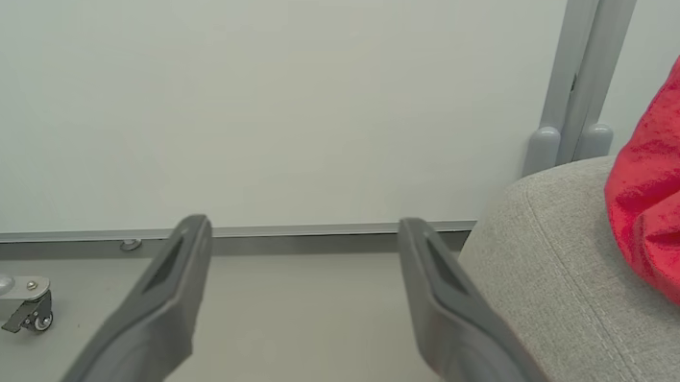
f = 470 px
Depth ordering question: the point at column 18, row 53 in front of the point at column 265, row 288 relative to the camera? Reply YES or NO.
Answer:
YES
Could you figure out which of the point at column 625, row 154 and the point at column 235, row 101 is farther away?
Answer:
point at column 235, row 101
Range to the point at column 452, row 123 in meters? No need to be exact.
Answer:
0.67
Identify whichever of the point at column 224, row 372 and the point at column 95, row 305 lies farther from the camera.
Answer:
point at column 95, row 305
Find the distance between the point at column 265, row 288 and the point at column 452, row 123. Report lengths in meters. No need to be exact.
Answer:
0.38
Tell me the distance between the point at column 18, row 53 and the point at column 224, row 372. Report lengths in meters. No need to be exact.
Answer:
0.51
